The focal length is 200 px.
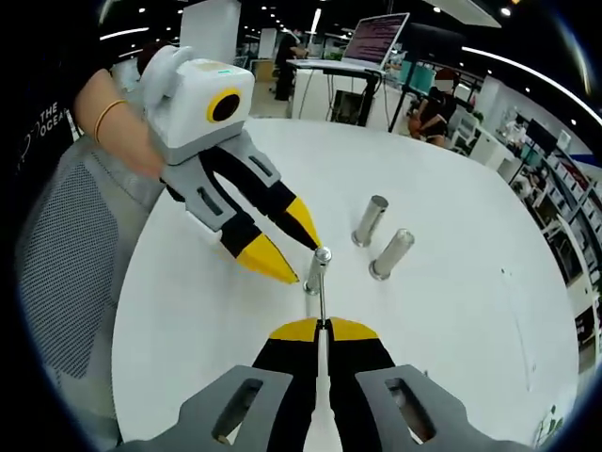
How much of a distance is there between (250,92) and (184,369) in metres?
0.23

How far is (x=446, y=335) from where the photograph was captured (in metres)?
0.17

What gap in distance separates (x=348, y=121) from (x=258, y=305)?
2.40 metres

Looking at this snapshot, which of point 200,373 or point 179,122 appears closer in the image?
point 179,122

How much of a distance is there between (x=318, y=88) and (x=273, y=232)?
1972 millimetres

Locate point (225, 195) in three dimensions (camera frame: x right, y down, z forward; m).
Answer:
(-0.065, -0.025, 0.135)

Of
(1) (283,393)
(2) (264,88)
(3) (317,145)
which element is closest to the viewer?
(1) (283,393)

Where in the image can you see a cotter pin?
[322,303]

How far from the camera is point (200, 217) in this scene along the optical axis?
11.7 centimetres

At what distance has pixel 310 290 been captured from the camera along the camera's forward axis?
186 mm

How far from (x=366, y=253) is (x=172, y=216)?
0.26m

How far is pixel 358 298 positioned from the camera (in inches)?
7.48

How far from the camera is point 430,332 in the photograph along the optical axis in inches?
6.67

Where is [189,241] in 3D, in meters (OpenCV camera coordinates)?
(-0.146, 0.014, 0.203)

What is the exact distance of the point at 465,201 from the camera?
1.158 ft

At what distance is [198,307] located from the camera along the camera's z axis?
15.9cm

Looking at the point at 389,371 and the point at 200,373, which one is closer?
the point at 389,371

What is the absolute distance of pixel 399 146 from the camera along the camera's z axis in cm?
46.2
